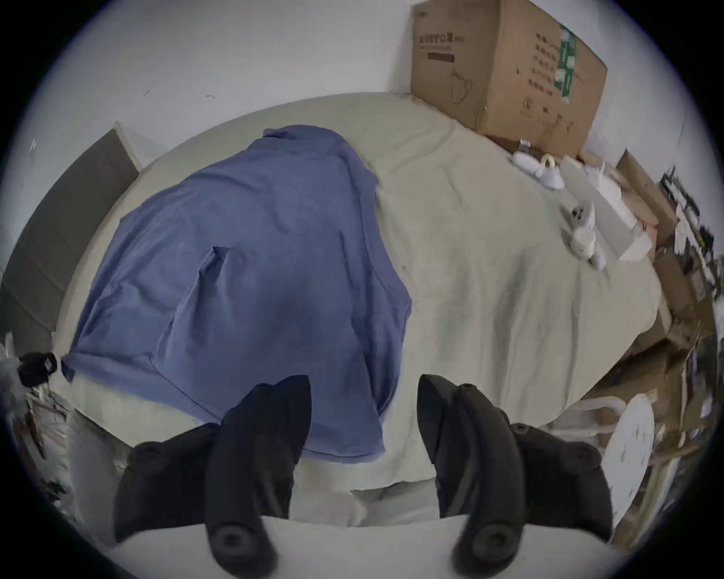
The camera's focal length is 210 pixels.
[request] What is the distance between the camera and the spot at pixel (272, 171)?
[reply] 29.9 centimeters.
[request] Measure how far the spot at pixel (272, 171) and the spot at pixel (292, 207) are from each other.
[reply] 12.4 centimeters.
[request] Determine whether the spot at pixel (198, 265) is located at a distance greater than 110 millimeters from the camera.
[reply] Yes.
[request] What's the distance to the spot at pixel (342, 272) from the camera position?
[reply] 19.7 centimeters.
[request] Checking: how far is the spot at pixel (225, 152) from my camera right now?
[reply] 39.1 centimeters.
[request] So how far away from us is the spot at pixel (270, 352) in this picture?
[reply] 16.0 centimeters.
